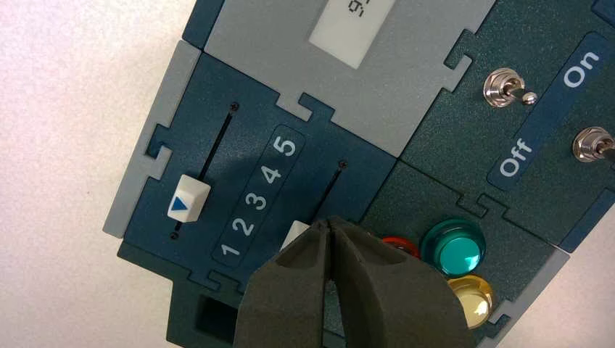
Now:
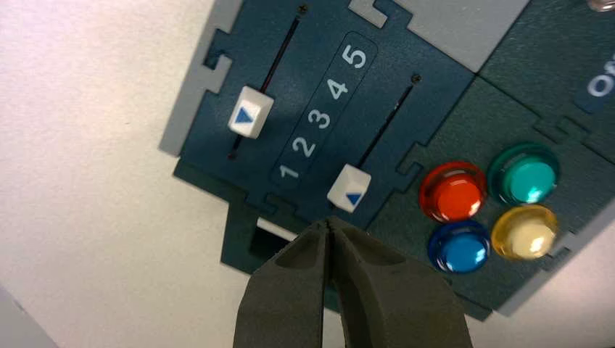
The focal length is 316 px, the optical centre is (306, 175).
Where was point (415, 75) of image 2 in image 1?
[341, 160]
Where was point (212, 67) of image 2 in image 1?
[154, 157]
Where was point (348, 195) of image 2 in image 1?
hidden
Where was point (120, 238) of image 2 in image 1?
[76, 306]
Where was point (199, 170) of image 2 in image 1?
[142, 250]
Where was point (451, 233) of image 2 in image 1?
hidden
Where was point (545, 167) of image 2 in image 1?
[472, 241]
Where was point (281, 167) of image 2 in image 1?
[223, 246]
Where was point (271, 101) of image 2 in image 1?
[208, 187]
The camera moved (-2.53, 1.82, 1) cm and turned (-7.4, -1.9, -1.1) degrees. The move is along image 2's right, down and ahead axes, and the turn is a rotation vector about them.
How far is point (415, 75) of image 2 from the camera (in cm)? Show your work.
Match in image 1: (341, 160)
Lens distortion: small
With the camera's turn undone = (341, 160) rotated by (7.4, 1.9, 1.1) degrees = (353, 119)
Disparity in x = 353 - 415 = -62 px
Pixels from centre = 353 - 306 = 47 px
Depth = (focal length · move right - pixels from centre · move ahead) / disparity = (316 · (-2.53) - 47 · 1) / (-62) = (-799.48 - 47) / (-62) = -846.48 / (-62) = 13.7 cm
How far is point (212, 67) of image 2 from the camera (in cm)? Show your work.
Match in image 1: (154, 157)
Lens distortion: small
With the camera's turn undone = (154, 157) rotated by (7.4, 1.9, 1.1) degrees = (165, 113)
Disparity in x = 165 - 212 = -47 px
Pixels from centre = 165 - 306 = -141 px
Depth = (focal length · move right - pixels from centre · move ahead) / disparity = (316 · (-2.53) - (-141) · 1) / (-47) = (-799.48 - (-141)) / (-47) = -658.48 / (-47) = 14.0 cm
